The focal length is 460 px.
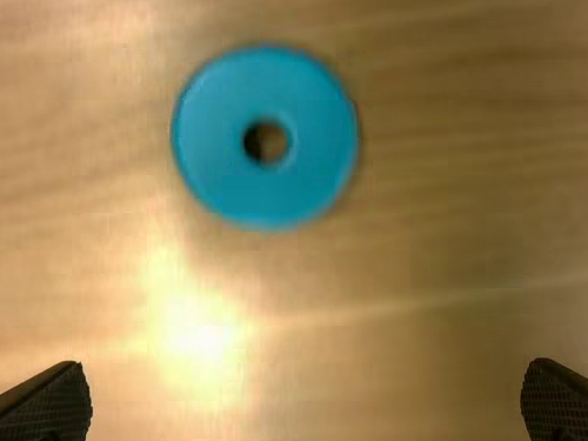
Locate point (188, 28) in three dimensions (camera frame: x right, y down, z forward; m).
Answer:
(-0.036, -0.065, 0.158)

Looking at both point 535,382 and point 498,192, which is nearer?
point 535,382

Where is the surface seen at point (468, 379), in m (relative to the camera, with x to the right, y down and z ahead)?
(0.073, 0.066, 0.188)

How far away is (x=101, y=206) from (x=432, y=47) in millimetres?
131

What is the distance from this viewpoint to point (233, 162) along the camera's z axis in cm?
14.9

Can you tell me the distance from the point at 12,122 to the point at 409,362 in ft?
0.572

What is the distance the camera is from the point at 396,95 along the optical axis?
0.540 feet

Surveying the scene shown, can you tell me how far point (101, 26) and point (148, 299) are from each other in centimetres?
9.8

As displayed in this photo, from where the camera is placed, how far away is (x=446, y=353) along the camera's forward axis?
0.185m

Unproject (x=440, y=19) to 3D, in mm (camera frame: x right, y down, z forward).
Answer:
(51, -70, 160)

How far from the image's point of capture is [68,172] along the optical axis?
0.166 meters

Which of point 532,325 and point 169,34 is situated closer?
point 169,34

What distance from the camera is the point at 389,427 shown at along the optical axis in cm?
19.1

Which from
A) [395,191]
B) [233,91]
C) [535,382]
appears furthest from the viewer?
[395,191]

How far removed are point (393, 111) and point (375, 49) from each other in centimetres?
2.2

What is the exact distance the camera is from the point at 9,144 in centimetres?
16.3

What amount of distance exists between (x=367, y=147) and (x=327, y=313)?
0.215 ft

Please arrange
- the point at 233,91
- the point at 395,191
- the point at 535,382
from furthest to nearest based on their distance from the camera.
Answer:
the point at 395,191, the point at 233,91, the point at 535,382

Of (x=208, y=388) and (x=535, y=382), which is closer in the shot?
(x=535, y=382)

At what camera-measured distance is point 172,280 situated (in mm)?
175

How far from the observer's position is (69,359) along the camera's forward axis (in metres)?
0.180

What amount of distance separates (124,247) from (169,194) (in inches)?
1.06

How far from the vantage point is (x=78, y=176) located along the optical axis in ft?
0.546
